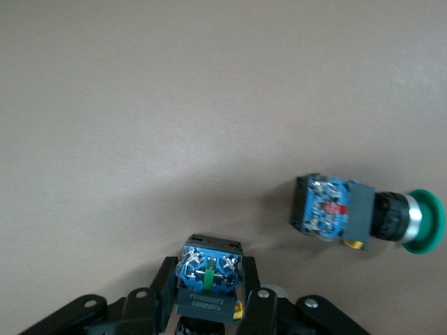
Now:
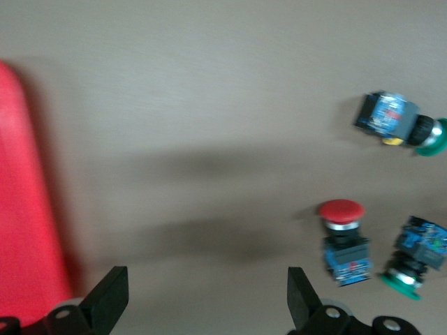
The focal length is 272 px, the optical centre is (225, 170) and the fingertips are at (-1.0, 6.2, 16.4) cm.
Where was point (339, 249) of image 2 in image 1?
out of view
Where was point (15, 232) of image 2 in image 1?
out of view
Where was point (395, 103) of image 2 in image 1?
[332, 190]
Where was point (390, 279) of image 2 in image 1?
out of view
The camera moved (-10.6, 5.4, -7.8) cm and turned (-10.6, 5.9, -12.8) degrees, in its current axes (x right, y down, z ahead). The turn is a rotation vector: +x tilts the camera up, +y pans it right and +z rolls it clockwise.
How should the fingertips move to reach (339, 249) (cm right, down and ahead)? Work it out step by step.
Match in image 1: out of view, so can't triangulate
Estimated depth ≈ 25.6 cm
Right of the camera = (x - centre x) × depth / focal length = (339 - 225) × 25.6 / 272 = 10.7 cm
Down from the camera = (y - centre y) × depth / focal length = (249 - 170) × 25.6 / 272 = 7.4 cm
From the fingertips = (right, down, depth) - fingertips = (10.7, 7.4, 25.6) - (-1.0, 6.2, 16.4) = (11.7, 1.2, 9.2) cm
Is that point where the fingertips would close? no
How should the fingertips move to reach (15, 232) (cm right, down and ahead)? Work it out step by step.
Match in image 1: out of view, so can't triangulate
Estimated depth ≈ 24.2 cm
Right of the camera ≈ -19.0 cm
Down from the camera ≈ 5.6 cm
From the fingertips = (right, down, depth) - fingertips = (-19.0, 5.6, 24.2) - (-1.0, 6.2, 16.4) = (-18.0, -0.6, 7.8) cm
Is that point where the fingertips would close? no
